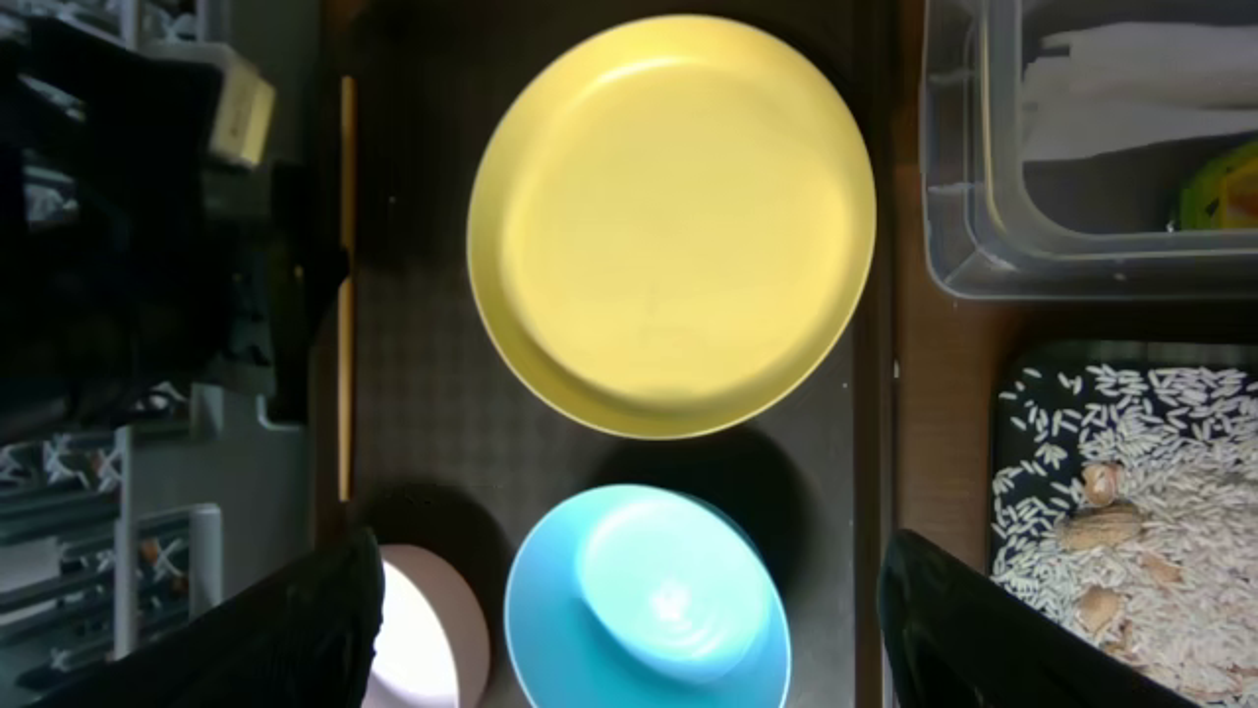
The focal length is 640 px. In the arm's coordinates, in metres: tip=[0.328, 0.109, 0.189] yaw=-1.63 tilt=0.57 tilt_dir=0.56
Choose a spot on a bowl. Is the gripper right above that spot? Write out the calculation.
Bowl: at (643, 602)
Where the gripper would land: (779, 442)
Gap right in the image ≈ -0.062 m
Gap up in the image ≈ -0.078 m
Image right, in the arm's axes = (cos(yaw), sin(yaw)) = (cos(-1.63), sin(-1.63)) = (-0.059, -0.998)
Image up, in the arm's axes = (-sin(yaw), cos(yaw)) = (0.998, -0.059)
Move = gap right * image right + gap up * image up = -0.062 * (-0.059, -0.998) + (-0.078) * (0.998, -0.059) = (-0.074, 0.066) m
Goal = tip + move = (0.328, 0.109) + (-0.074, 0.066) = (0.254, 0.175) m
Length of the move = sqrt((-0.074)^2 + 0.066^2) = 0.099 m
Lined up (within 0.02 m)? 0.099 >= 0.02, so no
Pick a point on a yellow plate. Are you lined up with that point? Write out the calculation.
Yellow plate: at (671, 219)
Where the gripper would land: (779, 442)
Gap right in the image ≈ -0.048 m
Gap up in the image ≈ 0.100 m
Image right, in the arm's axes = (cos(yaw), sin(yaw)) = (cos(-1.63), sin(-1.63)) = (-0.059, -0.998)
Image up, in the arm's axes = (-sin(yaw), cos(yaw)) = (0.998, -0.059)
Move = gap right * image right + gap up * image up = -0.048 * (-0.059, -0.998) + 0.100 * (0.998, -0.059) = (0.103, 0.042) m
Goal = tip + move = (0.328, 0.109) + (0.103, 0.042) = (0.431, 0.151) m
Length of the move = sqrt(0.103^2 + 0.042^2) = 0.111 m
Lined up (within 0.02 m)? 0.111 >= 0.02, so no
